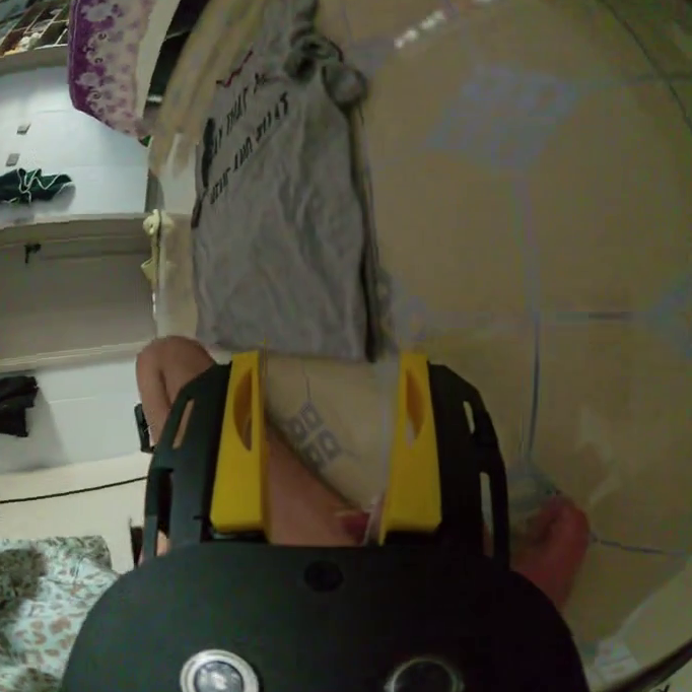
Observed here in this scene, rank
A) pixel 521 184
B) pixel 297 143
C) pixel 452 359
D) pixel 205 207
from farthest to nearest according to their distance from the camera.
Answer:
1. pixel 205 207
2. pixel 297 143
3. pixel 452 359
4. pixel 521 184

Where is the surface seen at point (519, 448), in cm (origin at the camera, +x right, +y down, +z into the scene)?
(9.4, 5.5, 13.4)

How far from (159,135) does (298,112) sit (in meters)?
1.252

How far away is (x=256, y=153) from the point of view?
12.15 inches

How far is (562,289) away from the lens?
11.2 cm

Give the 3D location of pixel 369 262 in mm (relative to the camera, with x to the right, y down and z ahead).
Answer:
(18, -61, 204)

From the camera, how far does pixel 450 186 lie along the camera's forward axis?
14.9 cm

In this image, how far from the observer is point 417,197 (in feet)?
0.548

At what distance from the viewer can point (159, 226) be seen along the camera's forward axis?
54.53 inches

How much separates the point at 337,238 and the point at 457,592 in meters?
0.222

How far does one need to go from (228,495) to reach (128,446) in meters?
2.272

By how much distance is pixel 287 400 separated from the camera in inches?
12.48

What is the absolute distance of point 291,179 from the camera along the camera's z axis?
25.0cm

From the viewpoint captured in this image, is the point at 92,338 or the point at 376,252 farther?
the point at 92,338

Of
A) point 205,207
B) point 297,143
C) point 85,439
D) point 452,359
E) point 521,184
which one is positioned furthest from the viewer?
point 85,439

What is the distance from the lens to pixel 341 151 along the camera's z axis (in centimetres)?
20.0

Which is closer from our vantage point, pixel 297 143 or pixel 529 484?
pixel 529 484

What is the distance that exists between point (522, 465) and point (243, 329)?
356 millimetres

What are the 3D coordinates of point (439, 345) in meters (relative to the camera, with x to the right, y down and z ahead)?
(0.057, -0.001, 0.170)

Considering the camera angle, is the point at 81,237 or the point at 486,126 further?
the point at 81,237

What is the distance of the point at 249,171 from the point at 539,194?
1.126ft

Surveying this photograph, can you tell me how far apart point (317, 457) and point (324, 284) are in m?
0.176

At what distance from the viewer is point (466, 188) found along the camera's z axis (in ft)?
0.465
